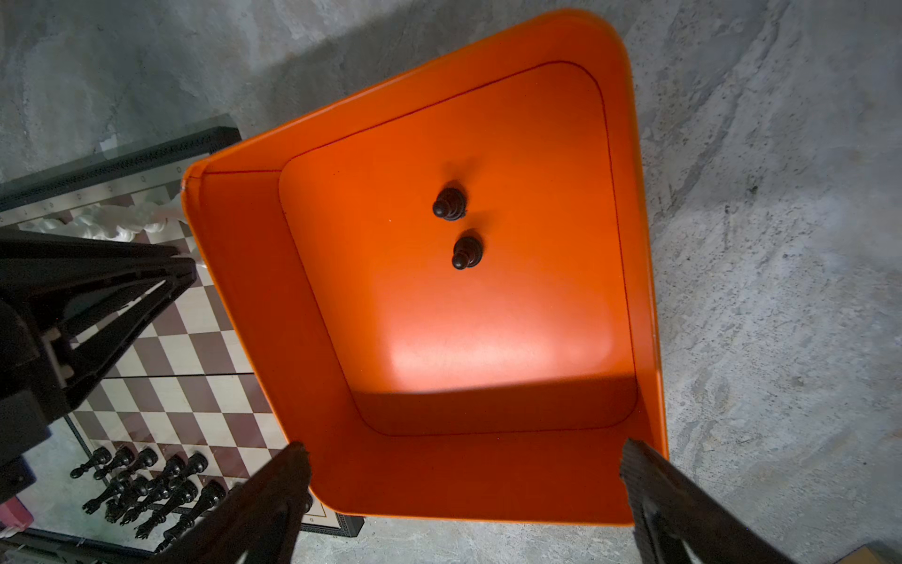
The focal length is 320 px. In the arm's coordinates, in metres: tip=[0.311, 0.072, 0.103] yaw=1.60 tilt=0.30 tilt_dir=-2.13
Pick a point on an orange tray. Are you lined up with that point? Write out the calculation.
Orange tray: at (462, 390)
Where the gripper would land: (500, 322)
Gap right in the picture ≈ -0.023 m
Gap up in the picture ≈ -0.047 m
Picture right, in the arm's axes = (cos(yaw), sin(yaw)) = (cos(1.60), sin(1.60)) = (-0.029, 1.000)
Picture up, in the arm's axes = (-sin(yaw), cos(yaw)) = (-1.000, -0.029)
Move = gap right × picture right + gap up × picture up = -0.023 × (-0.029, 1.000) + (-0.047) × (-1.000, -0.029) = (0.048, -0.022) m
Goal = tip + move = (0.311, 0.072) + (0.048, -0.022) = (0.359, 0.050) m
Length of the move = √(0.048² + (-0.022)²) = 0.053 m
Lined up (within 0.02 m)? 0.053 ≥ 0.02, so no
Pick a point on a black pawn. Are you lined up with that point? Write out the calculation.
Black pawn: at (101, 457)
Where the gripper would land: (500, 322)
Gap right in the picture ≈ -0.369 m
Gap up in the picture ≈ -0.162 m
Picture right, in the arm's axes = (cos(yaw), sin(yaw)) = (cos(1.60), sin(1.60)) = (-0.029, 1.000)
Picture up, in the arm's axes = (-sin(yaw), cos(yaw)) = (-1.000, -0.029)
Move = gap right × picture right + gap up × picture up = -0.369 × (-0.029, 1.000) + (-0.162) × (-1.000, -0.029) = (0.173, -0.364) m
Goal = tip + move = (0.311, 0.072) + (0.173, -0.364) = (0.484, -0.292) m
Length of the move = √(0.173² + (-0.364)²) = 0.403 m
Lined up (within 0.02 m)? 0.403 ≥ 0.02, so no
